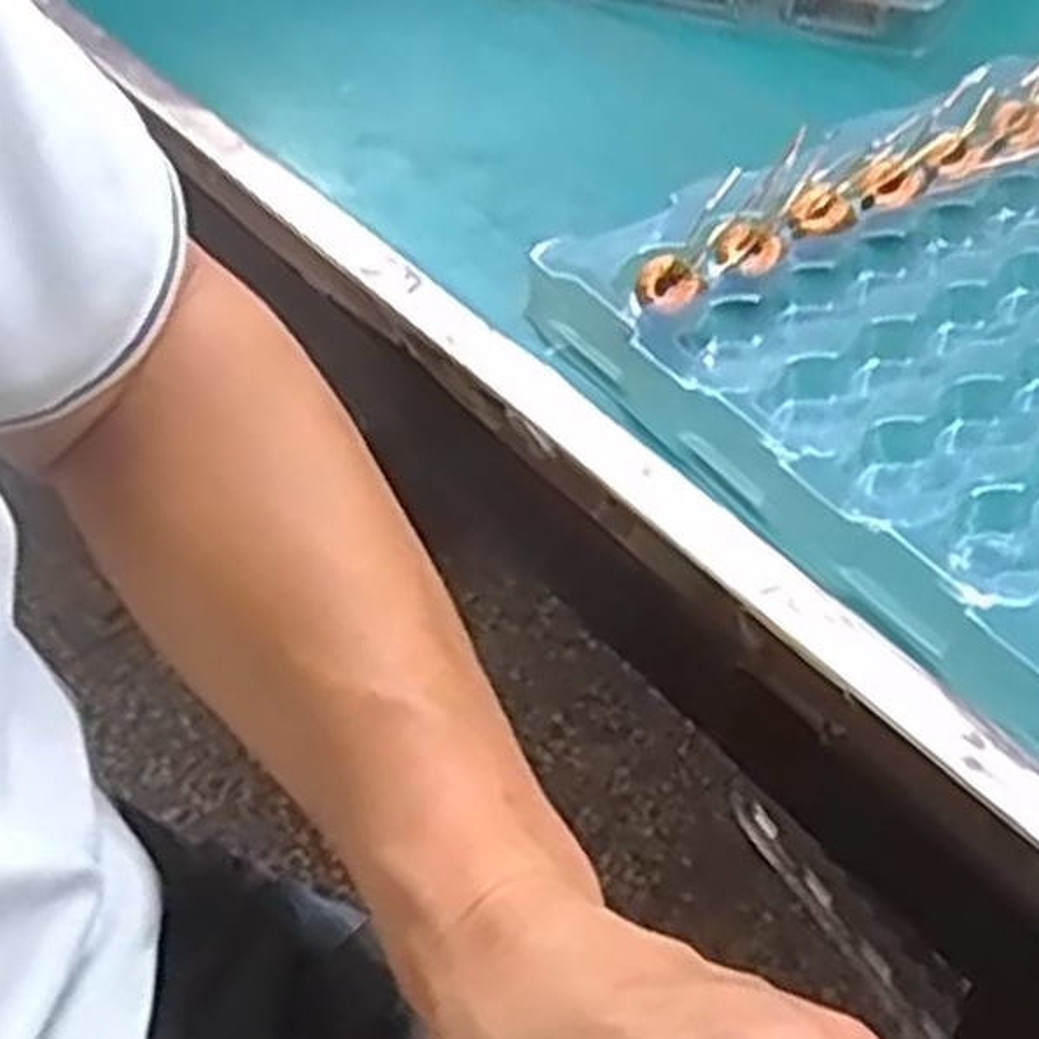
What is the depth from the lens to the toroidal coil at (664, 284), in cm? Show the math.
Edge pixels: (634, 284), (704, 284)
True size across the line of sight ≈ 2.3 cm
Apparent size = 704 - 634 = 70 px
Focal length ≈ 1350 px
Depth = focal length × true size / apparent size = 1350 × 2.3 / 70 = 44.4 cm
